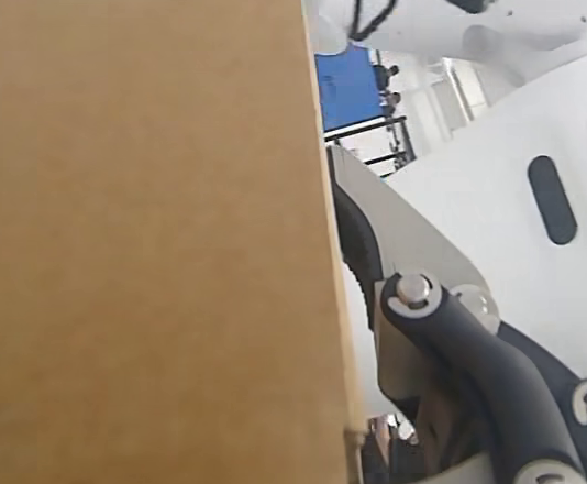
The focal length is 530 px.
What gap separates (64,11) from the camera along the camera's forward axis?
0.084 meters

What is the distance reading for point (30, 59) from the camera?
7.7cm

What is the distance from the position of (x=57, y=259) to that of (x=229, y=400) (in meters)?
0.024

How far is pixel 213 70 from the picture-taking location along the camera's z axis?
75 mm

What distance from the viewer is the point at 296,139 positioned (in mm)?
67

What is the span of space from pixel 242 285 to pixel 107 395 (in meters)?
0.015

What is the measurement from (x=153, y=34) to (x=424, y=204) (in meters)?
0.388

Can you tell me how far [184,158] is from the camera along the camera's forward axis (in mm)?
65

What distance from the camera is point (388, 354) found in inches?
3.45

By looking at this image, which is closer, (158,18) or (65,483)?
(65,483)

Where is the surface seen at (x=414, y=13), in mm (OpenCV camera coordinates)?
(123, -233, 503)

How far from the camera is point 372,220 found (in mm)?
99

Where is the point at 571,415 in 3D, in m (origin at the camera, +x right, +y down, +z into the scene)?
(0.039, 0.024, 0.073)

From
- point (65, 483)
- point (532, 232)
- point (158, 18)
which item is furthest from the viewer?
point (532, 232)

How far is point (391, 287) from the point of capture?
86 millimetres

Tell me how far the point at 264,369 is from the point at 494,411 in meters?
0.034

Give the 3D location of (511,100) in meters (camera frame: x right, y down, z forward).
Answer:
(0.190, -0.121, 0.429)

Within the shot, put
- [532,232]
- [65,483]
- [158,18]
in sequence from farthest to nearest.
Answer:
[532,232], [158,18], [65,483]

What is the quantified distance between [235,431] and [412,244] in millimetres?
55

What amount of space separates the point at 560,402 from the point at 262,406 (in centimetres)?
4.9

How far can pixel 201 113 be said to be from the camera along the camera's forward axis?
70 millimetres

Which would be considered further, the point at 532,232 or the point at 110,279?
the point at 532,232

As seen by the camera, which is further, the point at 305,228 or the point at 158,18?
the point at 158,18
